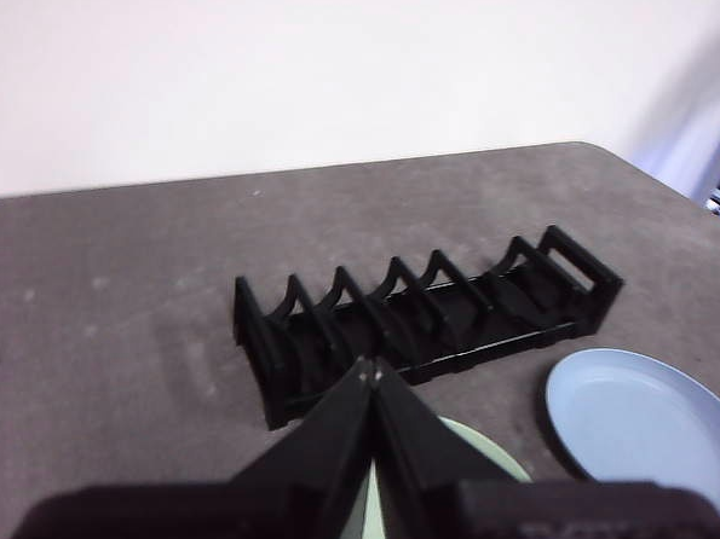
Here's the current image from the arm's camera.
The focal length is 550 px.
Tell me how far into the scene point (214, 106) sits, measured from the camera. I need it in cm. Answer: 73.8
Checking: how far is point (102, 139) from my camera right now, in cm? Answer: 69.8
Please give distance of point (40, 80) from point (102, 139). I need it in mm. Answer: 94
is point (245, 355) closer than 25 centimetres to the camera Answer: no
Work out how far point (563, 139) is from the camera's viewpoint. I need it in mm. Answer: 1097
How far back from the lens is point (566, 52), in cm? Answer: 96.2
